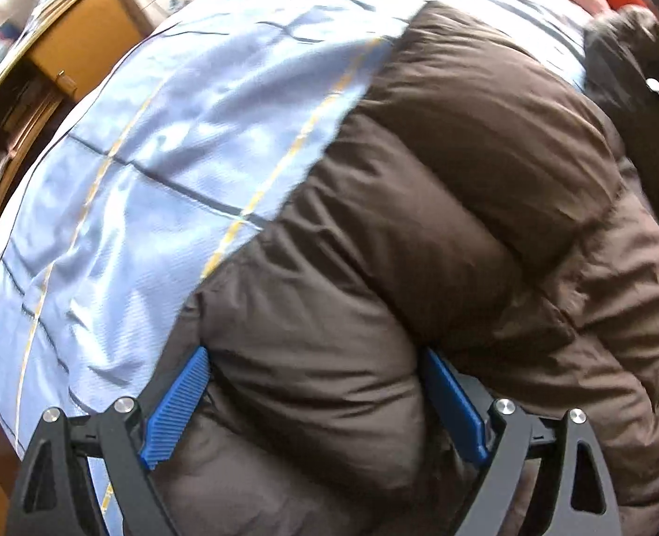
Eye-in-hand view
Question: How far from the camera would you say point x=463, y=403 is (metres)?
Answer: 0.08 m

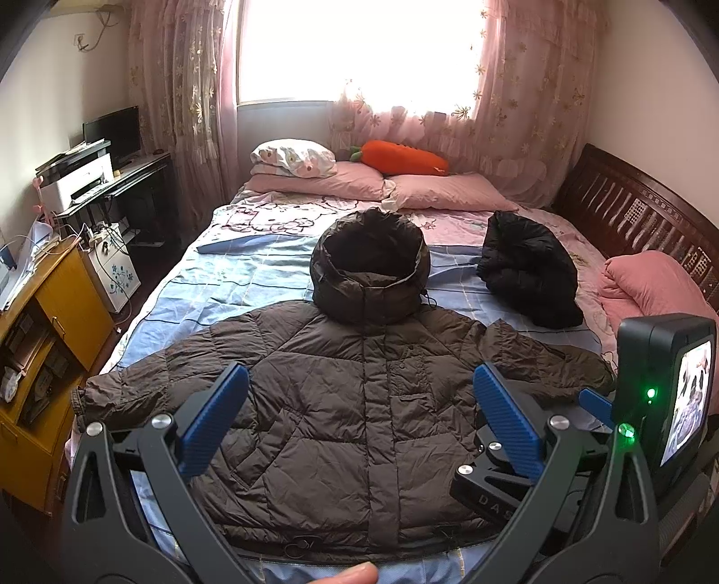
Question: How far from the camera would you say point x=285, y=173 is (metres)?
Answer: 1.43 m

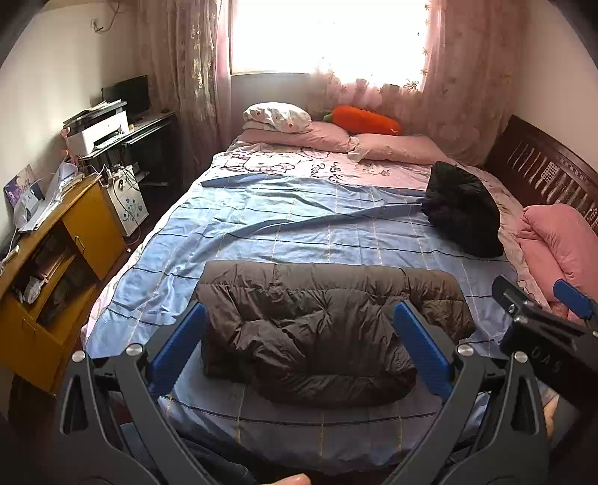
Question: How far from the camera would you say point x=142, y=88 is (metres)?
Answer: 1.48 m

